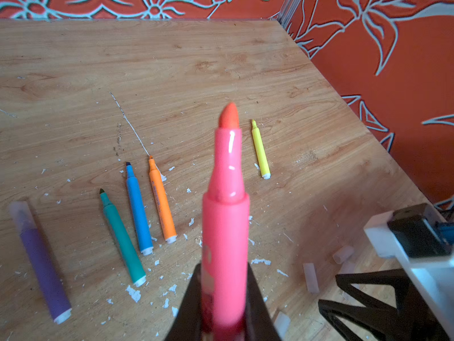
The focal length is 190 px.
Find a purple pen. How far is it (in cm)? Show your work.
Location: (41, 263)
Edge pixels: (17, 201), (65, 320)
Span in pixels = √((65 - 17)² + (320 - 201)²) = 128 px
Actual span ≈ 13.7 cm
Distance = focal length × actual span / span in pixels = 190 × 13.7 / 128 = 20.3 cm
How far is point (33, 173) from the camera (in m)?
0.247
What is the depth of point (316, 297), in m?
0.281
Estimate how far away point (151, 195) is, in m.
0.278
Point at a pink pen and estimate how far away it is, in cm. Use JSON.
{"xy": [226, 207], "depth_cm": 5.7}
